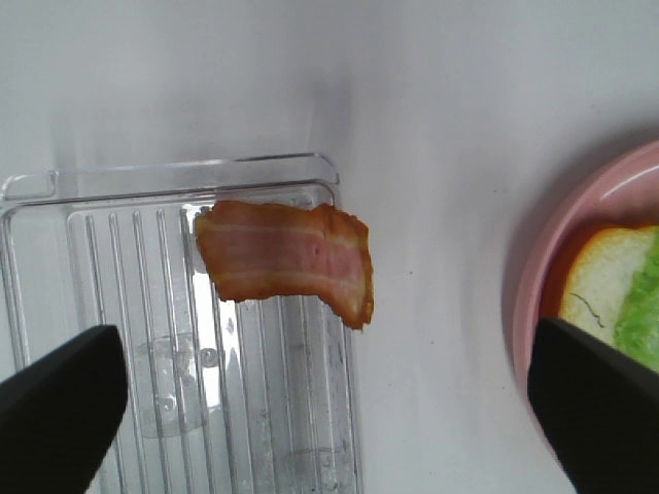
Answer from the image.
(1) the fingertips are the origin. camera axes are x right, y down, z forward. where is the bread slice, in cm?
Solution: (13.4, -0.4, 13.2)
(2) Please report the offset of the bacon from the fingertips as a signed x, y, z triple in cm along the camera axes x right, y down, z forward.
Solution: (-3.1, -1.8, 12.9)
